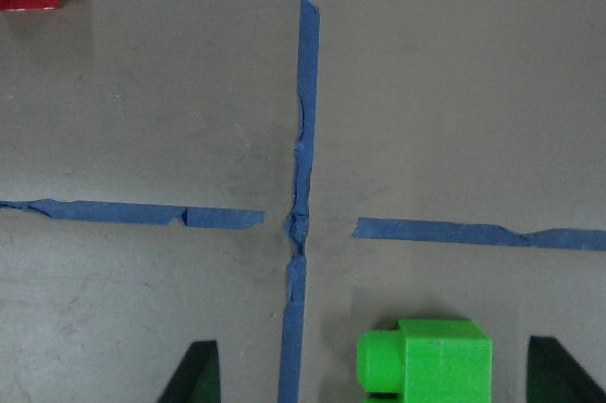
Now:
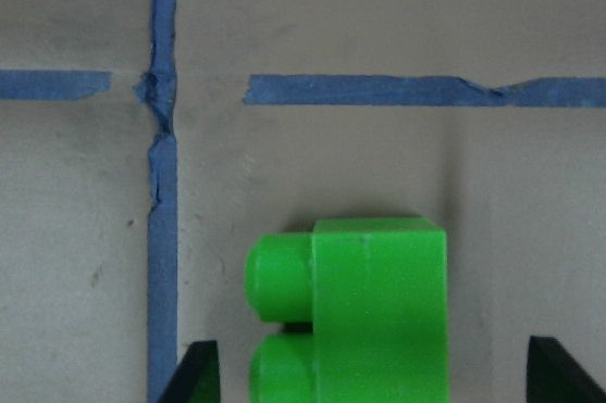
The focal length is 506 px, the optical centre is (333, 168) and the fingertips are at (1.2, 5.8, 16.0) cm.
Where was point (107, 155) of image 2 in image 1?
[258, 268]
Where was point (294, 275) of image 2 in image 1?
[392, 362]
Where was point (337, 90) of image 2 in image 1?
[416, 231]
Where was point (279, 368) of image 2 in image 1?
out of view
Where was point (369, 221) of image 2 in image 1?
[436, 323]
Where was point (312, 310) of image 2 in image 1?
[404, 388]
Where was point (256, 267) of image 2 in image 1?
[366, 356]
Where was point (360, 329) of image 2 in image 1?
[434, 402]
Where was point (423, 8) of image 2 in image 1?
[477, 178]
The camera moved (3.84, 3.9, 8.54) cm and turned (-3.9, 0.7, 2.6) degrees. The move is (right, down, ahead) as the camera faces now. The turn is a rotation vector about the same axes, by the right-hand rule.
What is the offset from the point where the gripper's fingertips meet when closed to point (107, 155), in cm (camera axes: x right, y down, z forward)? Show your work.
In image 1: (258, 268)
Lens distortion: small
Without the rotation = (258, 268) rotated by (3.9, -0.7, -2.6) degrees = (256, 236)
Shift in x = 256 − 107 = 149 px
Pixels from centre = 256 − 333 = -77 px
Depth = (focal length × move right − pixels from centre × move ahead) ÷ shift = (506 × 3.84 − (-77) × 8.54) ÷ 149 = (1943.04 − (-657.58)) ÷ 149 = 2600.62 ÷ 149 = 17.5 cm
Right of the camera = (x − centre x) × depth ÷ focal length = (107 − 333) × 17.5 ÷ 506 = -7.8 cm
Down from the camera = (y − centre y) × depth ÷ focal length = (155 − 168) × 17.5 ÷ 506 = -0.4 cm
From the fingertips = (right, down, depth) − fingertips = (-7.8, -0.4, 17.5) − (1.2, 5.8, 16.0) = (-9.0, -6.2, 1.5) cm
If I closed now, would that point be between the fingertips? no
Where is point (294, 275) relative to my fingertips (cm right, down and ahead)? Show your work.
In image 1: (392, 362)
Lens distortion: small
Without the rotation = (392, 362) rotated by (3.9, -0.7, -2.6) degrees = (392, 321)
Shift in x = 392 − 294 = 98 px
Pixels from centre = 392 − 333 = 59 px
Depth = (focal length × move right − pixels from centre × move ahead) ÷ shift = (506 × 3.84 − 59 × 8.54) ÷ 98 = (1943.04 − 503.86) ÷ 98 = 1439.18 ÷ 98 = 14.7 cm
Right of the camera = (x − centre x) × depth ÷ focal length = (294 − 333) × 14.7 ÷ 506 = -1.1 cm
Down from the camera = (y − centre y) × depth ÷ focal length = (275 − 168) × 14.7 ÷ 506 = 3.1 cm
From the fingertips = (right, down, depth) − fingertips = (-1.1, 3.1, 14.7) − (1.2, 5.8, 16.0) = (-2.3, -2.7, -1.3) cm
If I closed now, would that point be between the fingertips? no
